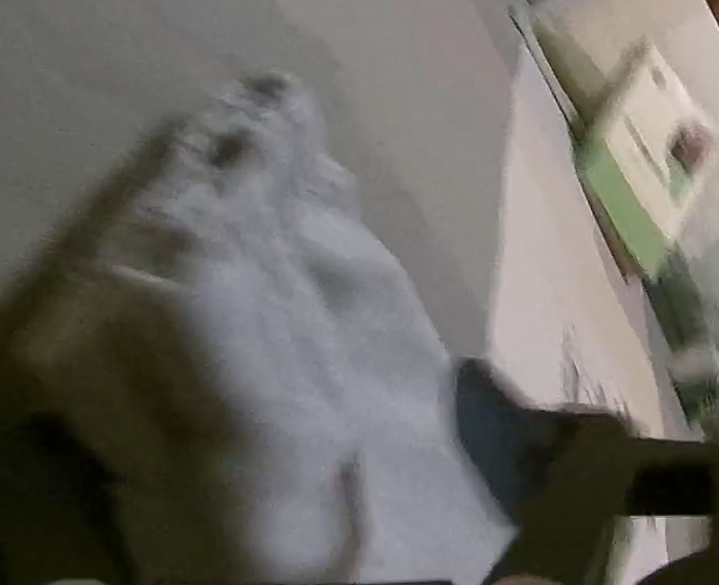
<question>What distance separates point (458, 271) from the camera in meters? Round it. Reply in plain English.</question>
<answer>It's roughly 0.33 meters from the lens.</answer>
<question>how far away is point (521, 314) from point (5, 559)
(in meters) Round it. Reply in plain English.</question>
<answer>approx 0.35 meters</answer>
<question>Find the distance between point (500, 159) and the camera. (in meters) Round it. Reply in plain English.</question>
<answer>Depth: 0.47 meters.</answer>
